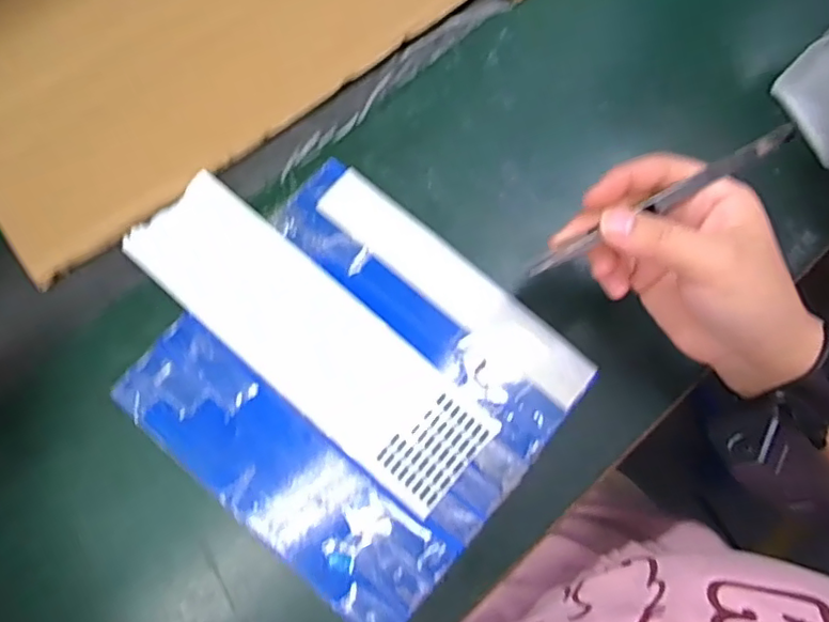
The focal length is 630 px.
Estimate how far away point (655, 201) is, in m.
0.289
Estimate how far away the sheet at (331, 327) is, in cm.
35.8
